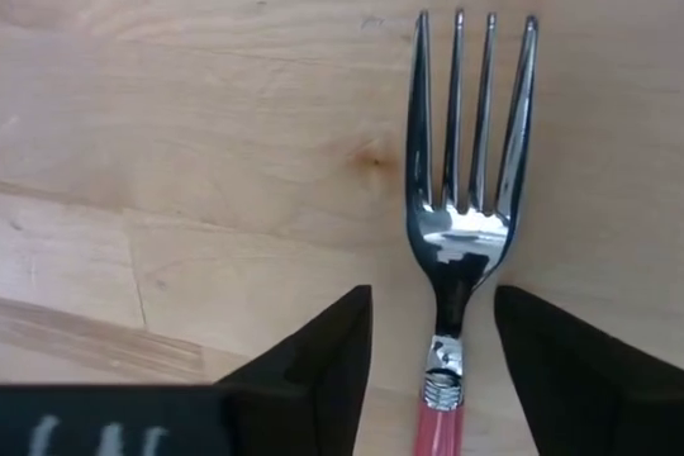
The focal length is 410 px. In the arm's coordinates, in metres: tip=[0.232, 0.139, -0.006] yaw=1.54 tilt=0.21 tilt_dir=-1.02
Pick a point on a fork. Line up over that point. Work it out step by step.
Fork: pixel (460, 229)
Where the gripper would land: (435, 300)
Error right in the picture ≈ 0.005 m
Error up in the picture ≈ 0.023 m
Picture right, in the arm's axes = (cos(yaw), sin(yaw)) = (cos(1.54), sin(1.54)) = (0.031, 1.000)
Picture up, in the arm's axes = (-sin(yaw), cos(yaw)) = (-1.000, 0.031)
Move = error right × picture right + error up × picture up = 0.005 × (0.031, 1.000) + 0.023 × (-1.000, 0.031) = (-0.023, 0.006) m
Goal = tip + move = (0.232, 0.139) + (-0.023, 0.006) = (0.209, 0.145) m
Length of the move = √((-0.023)² + 0.006²) = 0.024 m
Lined up already (within 0.02 m)? 0.024 ≥ 0.02, so no
